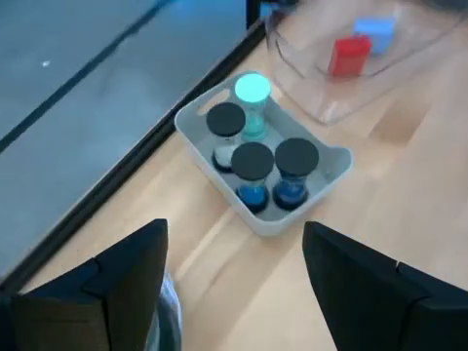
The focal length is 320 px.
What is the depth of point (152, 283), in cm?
8.7
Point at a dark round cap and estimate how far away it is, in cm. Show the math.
Location: (253, 156)
Opposite edges: (231, 161), (273, 161)
Span in pixels = 273 - 231 = 42 px
True span ≈ 4.5 cm
Distance = focal length * true span / span in pixels = 320 * 4.5 / 42 = 34.3 cm
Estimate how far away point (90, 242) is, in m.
0.430
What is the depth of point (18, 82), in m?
1.818
